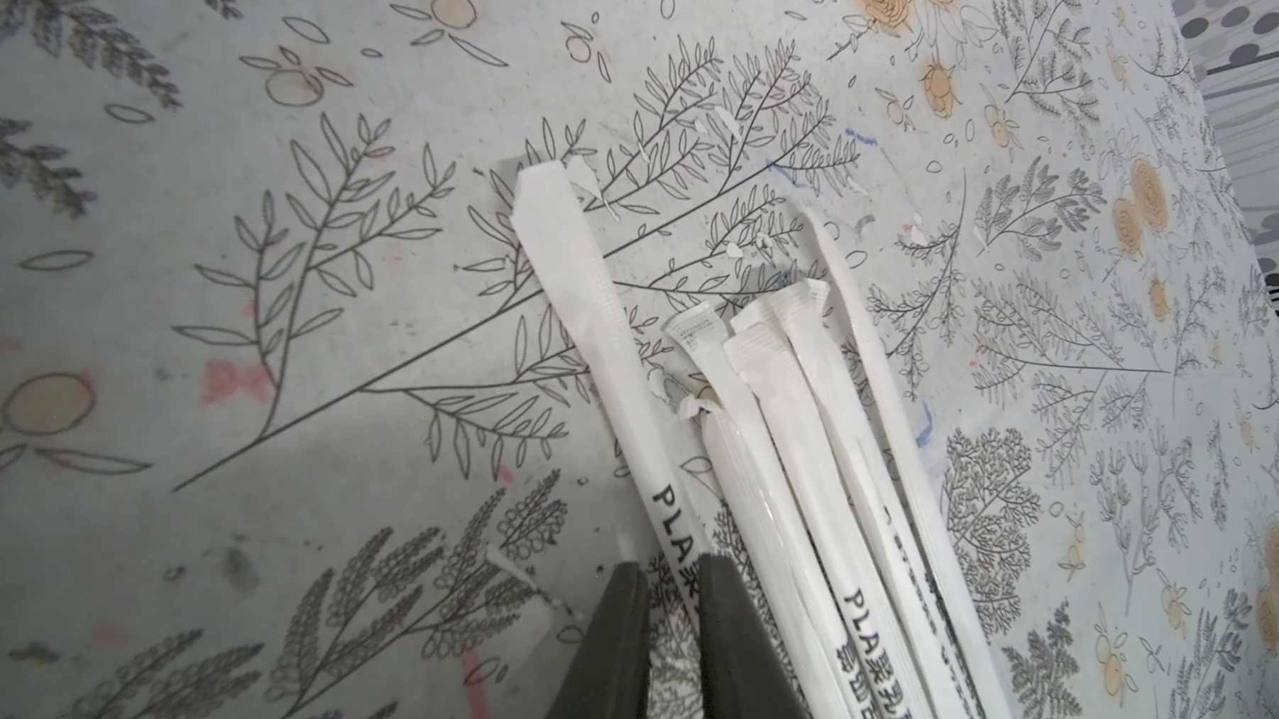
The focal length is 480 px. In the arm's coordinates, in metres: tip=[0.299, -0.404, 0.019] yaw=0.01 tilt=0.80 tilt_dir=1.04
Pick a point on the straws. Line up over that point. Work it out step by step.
Straws: at (627, 410)
Where the gripper would land: (661, 574)
Offset right in the image ≈ -0.008 m
Offset up in the image ≈ 0.030 m
Image right, in the arm's axes = (cos(yaw), sin(yaw)) = (cos(0.01), sin(0.01)) = (1.000, 0.010)
Image up, in the arm's axes = (-sin(yaw), cos(yaw)) = (-0.010, 1.000)
Move = offset right · image right + offset up · image up = -0.008 · (1.000, 0.010) + 0.030 · (-0.010, 1.000) = (-0.008, 0.030) m
Target = tip + move = (0.299, -0.404) + (-0.008, 0.030) = (0.291, -0.374) m
Distance to move = √((-0.008)² + 0.030²) = 0.031 m
Lined up already (within 0.02 m)? 0.031 ≥ 0.02, so no
